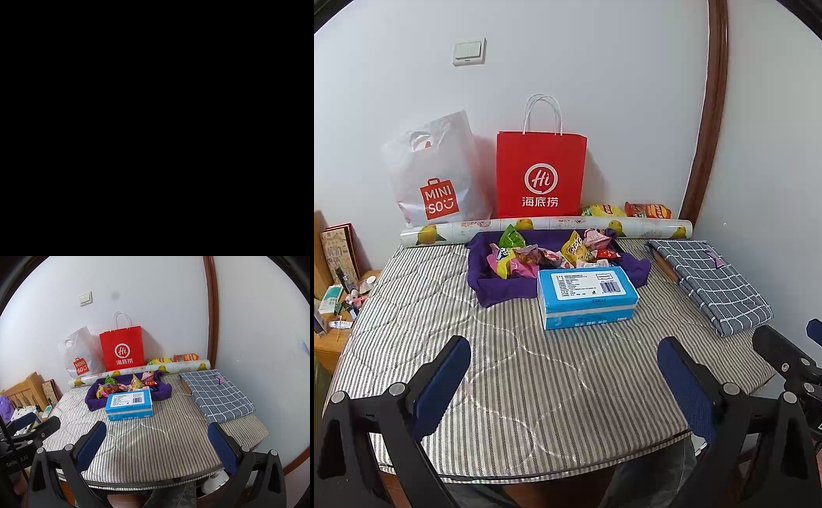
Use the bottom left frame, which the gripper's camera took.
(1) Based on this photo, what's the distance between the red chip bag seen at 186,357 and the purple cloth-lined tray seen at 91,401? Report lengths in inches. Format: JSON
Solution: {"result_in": 23.7}
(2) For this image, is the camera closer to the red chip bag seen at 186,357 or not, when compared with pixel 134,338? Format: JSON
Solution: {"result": false}
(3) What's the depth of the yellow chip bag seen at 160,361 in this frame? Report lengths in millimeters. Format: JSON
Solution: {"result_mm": 712}
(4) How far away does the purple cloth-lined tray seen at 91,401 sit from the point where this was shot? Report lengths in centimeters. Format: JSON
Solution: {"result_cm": 42.9}
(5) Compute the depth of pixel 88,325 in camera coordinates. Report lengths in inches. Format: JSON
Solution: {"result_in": 22.7}
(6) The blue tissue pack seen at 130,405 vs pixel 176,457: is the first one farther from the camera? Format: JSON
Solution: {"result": true}
